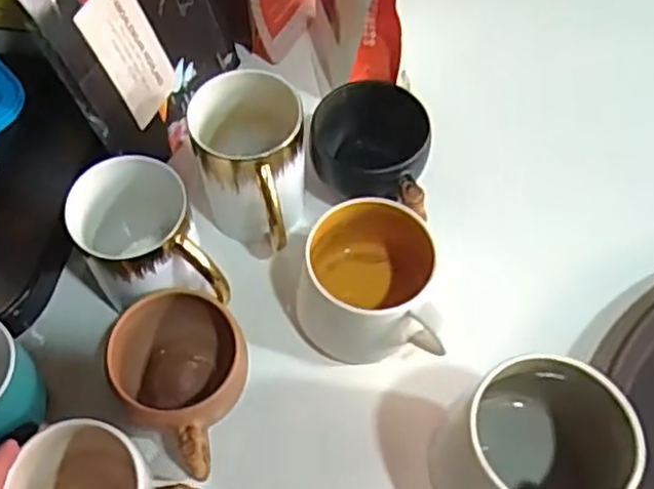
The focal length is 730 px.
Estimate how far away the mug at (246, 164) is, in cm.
49.9
